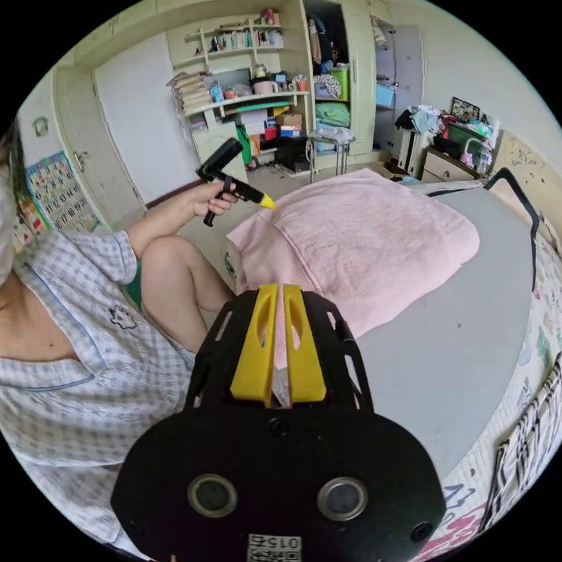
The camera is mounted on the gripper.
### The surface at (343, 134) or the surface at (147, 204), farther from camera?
surface at (147, 204)

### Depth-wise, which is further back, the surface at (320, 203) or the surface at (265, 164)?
surface at (265, 164)

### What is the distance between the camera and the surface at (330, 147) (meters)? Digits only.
2.01

